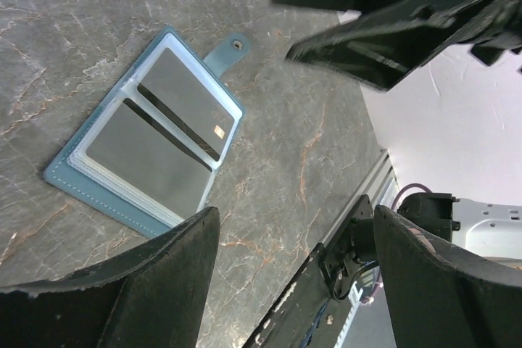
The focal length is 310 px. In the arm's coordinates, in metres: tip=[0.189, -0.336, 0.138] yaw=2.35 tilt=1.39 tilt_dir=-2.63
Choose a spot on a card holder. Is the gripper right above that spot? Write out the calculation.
Card holder: pixel (143, 154)
Going straight down, the gripper lands at: (145, 241)
Error right in the picture ≈ -0.021 m
Error up in the picture ≈ 0.054 m
Picture right, in the arm's axes = (cos(yaw), sin(yaw)) = (cos(2.35), sin(2.35)) = (-0.703, 0.711)
Picture up, in the arm's axes = (-sin(yaw), cos(yaw)) = (-0.711, -0.703)
Move = error right × picture right + error up × picture up = -0.021 × (-0.703, 0.711) + 0.054 × (-0.711, -0.703) = (-0.024, -0.053) m
Goal = tip + move = (0.189, -0.336) + (-0.024, -0.053) = (0.165, -0.389) m
Length of the move = √((-0.024)² + (-0.053)²) = 0.058 m
Lined up (within 0.02 m)? 0.058 ≥ 0.02, so no
